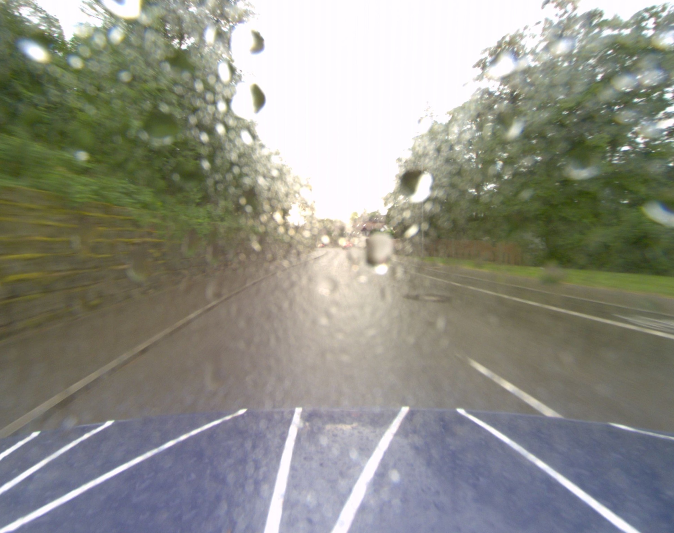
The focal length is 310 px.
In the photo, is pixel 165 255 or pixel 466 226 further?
pixel 466 226

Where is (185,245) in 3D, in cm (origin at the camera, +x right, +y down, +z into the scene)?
(-627, -86, 1225)

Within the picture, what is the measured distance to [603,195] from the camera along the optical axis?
60.2ft

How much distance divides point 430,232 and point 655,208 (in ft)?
57.6

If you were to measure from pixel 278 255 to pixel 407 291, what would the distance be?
17285 mm

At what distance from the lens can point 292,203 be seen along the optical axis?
59.3 m

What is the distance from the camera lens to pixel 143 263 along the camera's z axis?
889 cm

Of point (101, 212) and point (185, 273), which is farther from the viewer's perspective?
point (185, 273)

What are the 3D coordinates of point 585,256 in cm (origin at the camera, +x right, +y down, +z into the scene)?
(1204, -58, 1721)

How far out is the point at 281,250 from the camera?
28.9m

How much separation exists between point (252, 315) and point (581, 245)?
17.6 metres

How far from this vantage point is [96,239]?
726 centimetres

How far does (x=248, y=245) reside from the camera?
20.6 m

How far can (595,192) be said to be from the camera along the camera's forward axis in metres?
16.7

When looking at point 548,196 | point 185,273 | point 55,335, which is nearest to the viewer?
point 55,335

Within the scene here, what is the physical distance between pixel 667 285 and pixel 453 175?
25.6m

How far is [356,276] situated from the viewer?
704 inches

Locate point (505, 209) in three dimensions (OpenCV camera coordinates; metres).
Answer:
(8.77, -3.08, 17.87)

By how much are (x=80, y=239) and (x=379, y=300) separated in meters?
8.33

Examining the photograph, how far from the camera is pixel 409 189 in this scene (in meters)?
35.8

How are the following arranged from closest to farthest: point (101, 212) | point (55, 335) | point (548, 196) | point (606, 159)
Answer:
point (55, 335)
point (101, 212)
point (548, 196)
point (606, 159)

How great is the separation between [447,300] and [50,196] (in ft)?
35.4

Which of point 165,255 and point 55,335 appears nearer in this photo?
point 55,335
